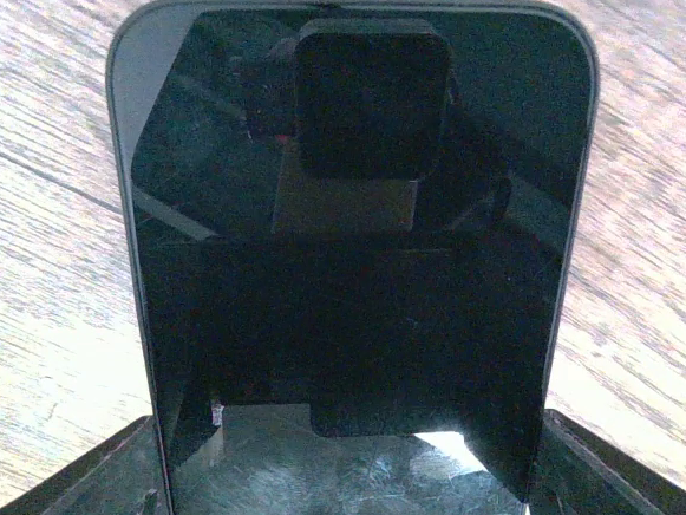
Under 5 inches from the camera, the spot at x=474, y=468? Yes
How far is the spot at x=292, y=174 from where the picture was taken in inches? 2.7 inches
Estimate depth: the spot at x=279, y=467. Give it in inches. 3.3 inches
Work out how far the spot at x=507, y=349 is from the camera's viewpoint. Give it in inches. 3.1 inches
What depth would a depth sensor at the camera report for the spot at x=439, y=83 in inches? 2.6 inches
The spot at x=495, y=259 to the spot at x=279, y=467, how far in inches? 2.1 inches
